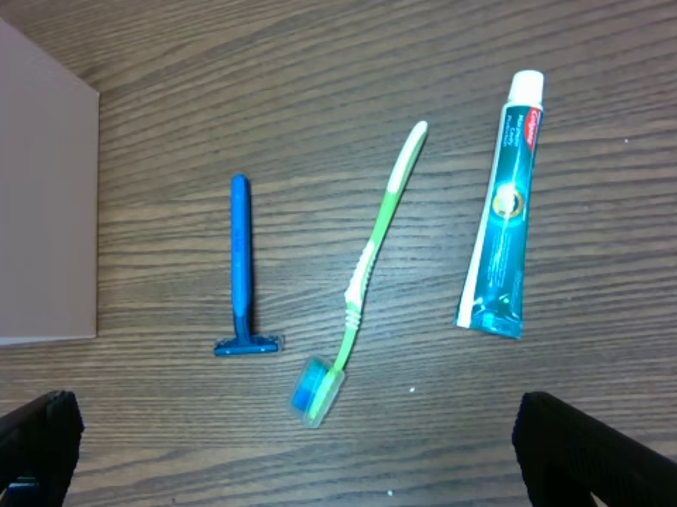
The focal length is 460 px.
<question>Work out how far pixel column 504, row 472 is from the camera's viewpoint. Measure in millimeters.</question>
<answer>248 millimeters</answer>
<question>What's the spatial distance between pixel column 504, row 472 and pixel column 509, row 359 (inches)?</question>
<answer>2.3 inches</answer>
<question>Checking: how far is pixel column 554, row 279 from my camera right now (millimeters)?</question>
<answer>261 millimeters</answer>
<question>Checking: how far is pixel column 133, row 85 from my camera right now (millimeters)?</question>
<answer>328 millimeters</answer>
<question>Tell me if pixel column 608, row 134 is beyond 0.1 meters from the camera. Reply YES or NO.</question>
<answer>YES</answer>
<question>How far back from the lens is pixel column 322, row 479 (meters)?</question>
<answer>0.260 meters</answer>
